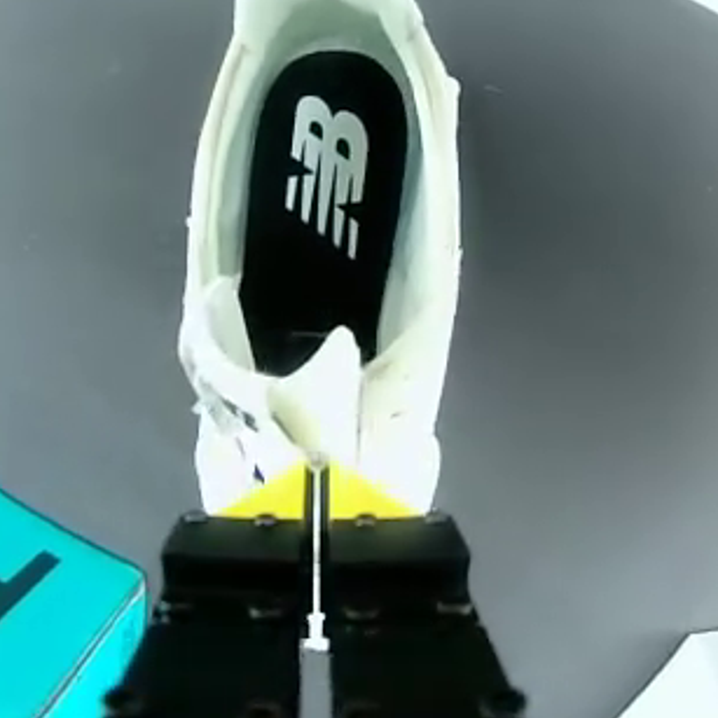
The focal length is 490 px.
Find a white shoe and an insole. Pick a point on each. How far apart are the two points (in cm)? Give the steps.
White shoe: pixel (319, 302), depth ≈ 18.5 cm
Insole: pixel (330, 132), depth ≈ 17.6 cm
Offset across the image ≈ 6.3 cm
Depth offset = 18.5 - 17.6 = 0.9 cm
Total distance = sqrt(offset across the image^2 + depth offset^2) = sqrt(6.3^2 + 0.9^2) = 6.4 cm
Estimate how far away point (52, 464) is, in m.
0.269
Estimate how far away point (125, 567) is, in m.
0.260
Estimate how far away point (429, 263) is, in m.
0.136
